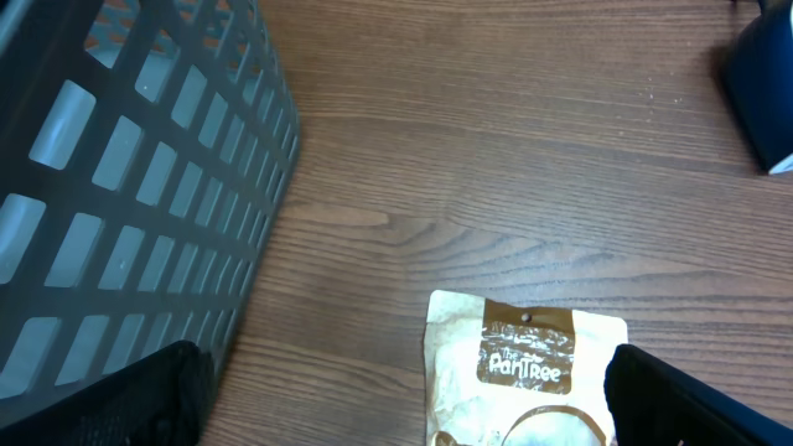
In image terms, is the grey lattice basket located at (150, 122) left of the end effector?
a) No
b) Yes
b)
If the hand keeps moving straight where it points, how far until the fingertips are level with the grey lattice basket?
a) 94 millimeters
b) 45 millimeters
a)
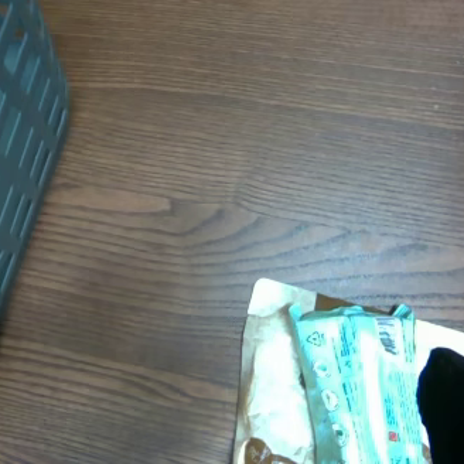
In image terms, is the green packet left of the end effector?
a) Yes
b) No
b)
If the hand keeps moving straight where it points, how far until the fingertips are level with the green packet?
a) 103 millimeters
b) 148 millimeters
b)
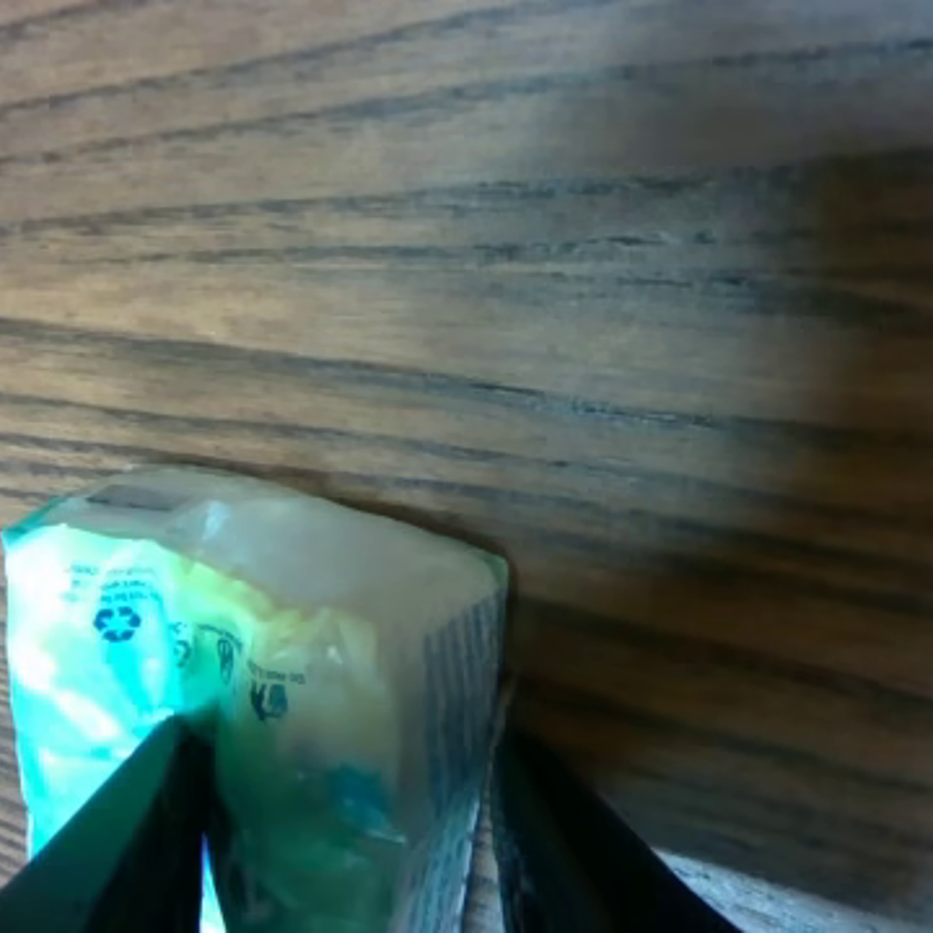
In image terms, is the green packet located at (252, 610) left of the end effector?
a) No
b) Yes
b)
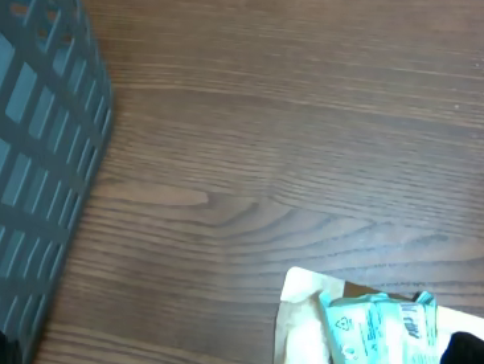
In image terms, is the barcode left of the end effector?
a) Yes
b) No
b)
